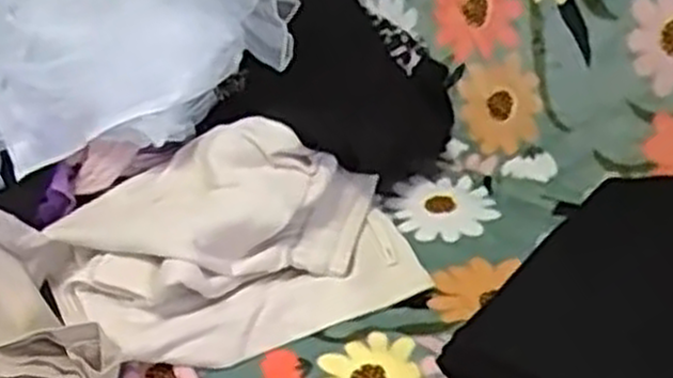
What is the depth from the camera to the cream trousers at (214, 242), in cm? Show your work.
Edges: (56, 303), (377, 180)
Actual span across the view ~ 32.0 cm
Span in pixels = sqrt((377 - 56)**2 + (303 - 180)**2) = 344 px
Focal length ~ 850 px
Depth = focal length * actual span / span in pixels = 850 * 32.0 / 344 = 79.1 cm
